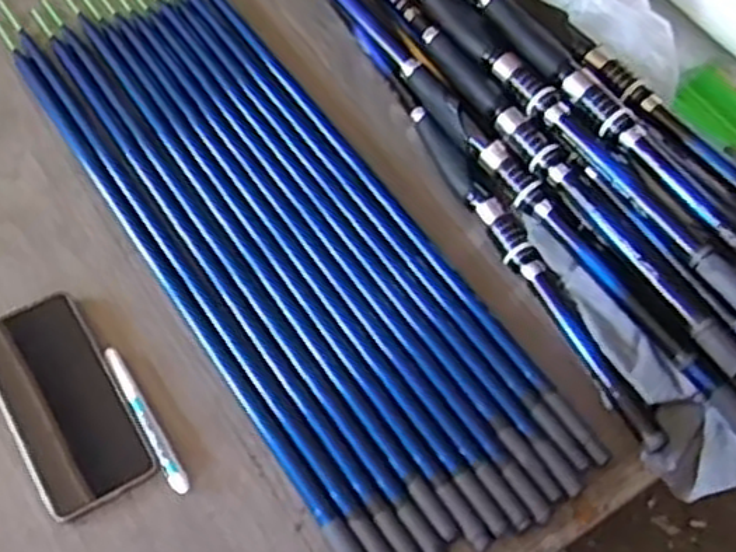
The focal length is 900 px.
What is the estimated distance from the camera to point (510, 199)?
2.360 feet

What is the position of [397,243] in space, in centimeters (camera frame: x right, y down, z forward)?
(2.4, -2.6, 72.0)

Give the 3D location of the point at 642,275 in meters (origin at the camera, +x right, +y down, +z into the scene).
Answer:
(0.199, -0.001, 0.652)

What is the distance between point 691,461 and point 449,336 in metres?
0.196

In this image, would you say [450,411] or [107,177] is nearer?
[450,411]

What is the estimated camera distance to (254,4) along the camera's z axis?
85.9 centimetres

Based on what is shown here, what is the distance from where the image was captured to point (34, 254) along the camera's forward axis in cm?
69.7

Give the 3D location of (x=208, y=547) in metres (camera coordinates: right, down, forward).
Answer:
(-0.107, 0.182, 0.600)

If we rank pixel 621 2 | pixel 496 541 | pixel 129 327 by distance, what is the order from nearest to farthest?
pixel 496 541 → pixel 129 327 → pixel 621 2

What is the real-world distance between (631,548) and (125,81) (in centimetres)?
105.0

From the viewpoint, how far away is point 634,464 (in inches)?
25.46

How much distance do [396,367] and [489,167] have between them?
187 mm

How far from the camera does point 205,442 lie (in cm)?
63.5

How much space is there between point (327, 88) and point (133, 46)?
0.178m

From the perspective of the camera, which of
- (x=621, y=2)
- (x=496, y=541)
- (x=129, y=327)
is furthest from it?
(x=621, y=2)

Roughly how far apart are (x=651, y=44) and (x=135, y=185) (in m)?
0.445

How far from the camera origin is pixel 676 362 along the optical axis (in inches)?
25.55

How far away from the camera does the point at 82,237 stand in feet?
2.315

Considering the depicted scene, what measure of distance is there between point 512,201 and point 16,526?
43.5 centimetres

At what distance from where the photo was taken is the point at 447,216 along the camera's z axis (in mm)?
751

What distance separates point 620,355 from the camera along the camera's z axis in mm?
673

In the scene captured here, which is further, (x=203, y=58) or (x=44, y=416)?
(x=203, y=58)
